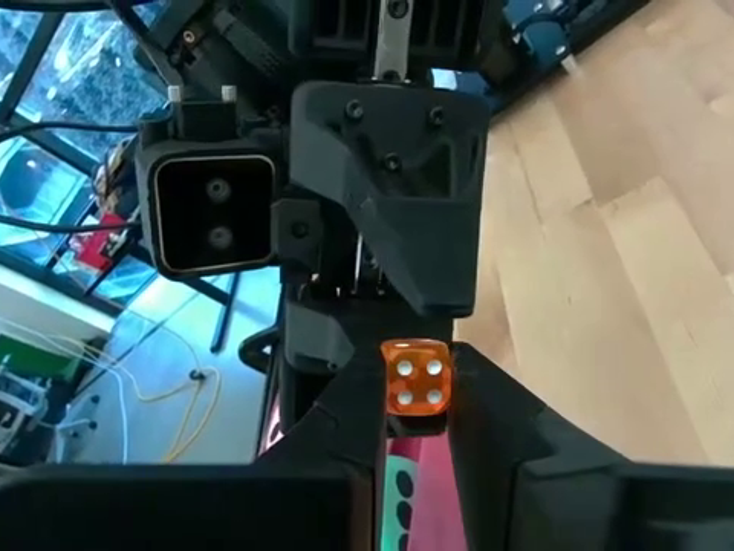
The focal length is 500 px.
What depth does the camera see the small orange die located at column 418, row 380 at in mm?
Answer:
99 millimeters
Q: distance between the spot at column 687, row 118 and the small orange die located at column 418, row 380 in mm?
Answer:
384 millimeters
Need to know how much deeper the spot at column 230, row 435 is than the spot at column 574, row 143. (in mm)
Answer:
1550 millimeters
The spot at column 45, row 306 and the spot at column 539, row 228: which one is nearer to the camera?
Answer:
The spot at column 539, row 228
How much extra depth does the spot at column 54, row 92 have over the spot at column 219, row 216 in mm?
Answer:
2450 millimeters
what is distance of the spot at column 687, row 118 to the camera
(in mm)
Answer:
373 millimeters
